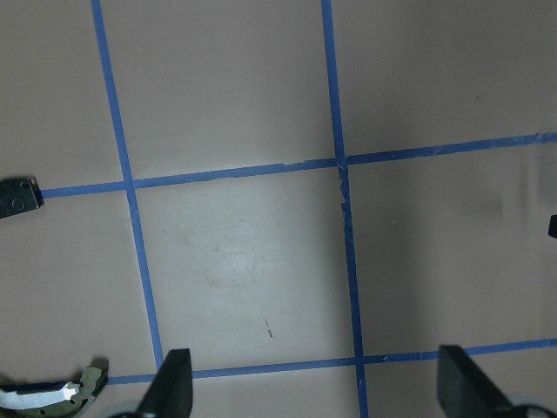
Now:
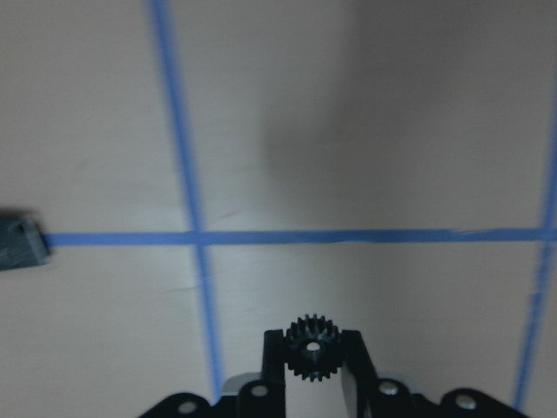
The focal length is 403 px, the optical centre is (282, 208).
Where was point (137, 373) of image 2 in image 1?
[61, 306]
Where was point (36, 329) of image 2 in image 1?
out of view
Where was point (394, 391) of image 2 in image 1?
on the gripper
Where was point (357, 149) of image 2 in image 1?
[163, 141]
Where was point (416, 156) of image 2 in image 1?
[196, 141]
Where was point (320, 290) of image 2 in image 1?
[162, 232]
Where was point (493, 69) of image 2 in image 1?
[224, 88]
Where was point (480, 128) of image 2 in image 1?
[227, 121]
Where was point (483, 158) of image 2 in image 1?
[234, 137]
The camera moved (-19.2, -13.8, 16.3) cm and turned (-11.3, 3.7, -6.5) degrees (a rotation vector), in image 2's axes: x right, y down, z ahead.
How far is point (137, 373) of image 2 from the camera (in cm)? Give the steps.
Same point in image 1: (61, 306)
Lens distortion: small
Corrected for the turn = (61, 306) rotated by (11.3, -3.7, 6.5) degrees = (26, 200)
Parallax in y = 200 − 373 = -173 px
Pixels from centre = 200 − 208 = -8 px
Depth = (focal length × move down − pixels from centre × move ahead) / parallax = (403 × (-13.8) − (-8) × 16.3) / (-173) = (-5561.4 − (-130.4)) / (-173) = -5431 / (-173) = 31.4 cm
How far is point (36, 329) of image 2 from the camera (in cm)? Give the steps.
Same point in image 1: out of view, so can't triangulate
Depth by eye ≈ 29.8 cm
